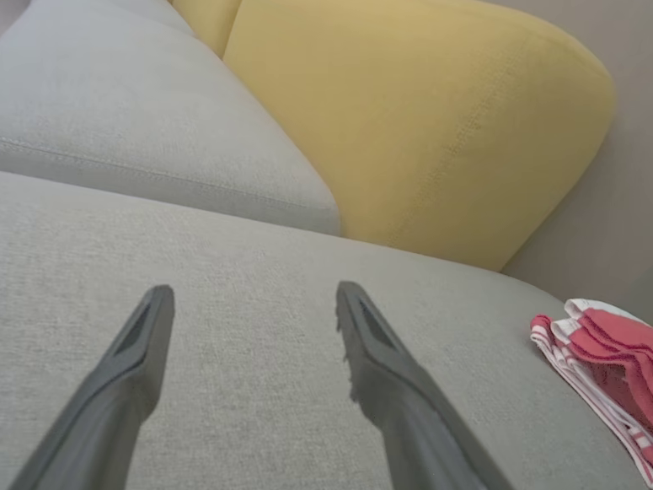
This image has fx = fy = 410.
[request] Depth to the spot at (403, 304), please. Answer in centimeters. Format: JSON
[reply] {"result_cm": 36.9}
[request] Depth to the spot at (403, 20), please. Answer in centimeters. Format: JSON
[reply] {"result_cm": 72.4}
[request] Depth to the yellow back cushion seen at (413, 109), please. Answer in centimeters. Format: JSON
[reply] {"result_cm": 65.0}
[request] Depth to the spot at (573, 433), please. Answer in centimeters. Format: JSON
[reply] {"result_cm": 32.8}
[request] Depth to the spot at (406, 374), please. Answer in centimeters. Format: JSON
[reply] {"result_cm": 7.7}
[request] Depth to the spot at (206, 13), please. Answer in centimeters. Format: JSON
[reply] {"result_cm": 162.7}
